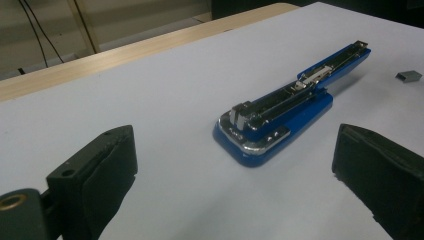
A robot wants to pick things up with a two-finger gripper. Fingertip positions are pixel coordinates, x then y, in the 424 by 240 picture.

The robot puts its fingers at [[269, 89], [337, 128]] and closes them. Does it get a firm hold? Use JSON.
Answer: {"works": true}

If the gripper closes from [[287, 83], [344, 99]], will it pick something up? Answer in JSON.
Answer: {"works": true}

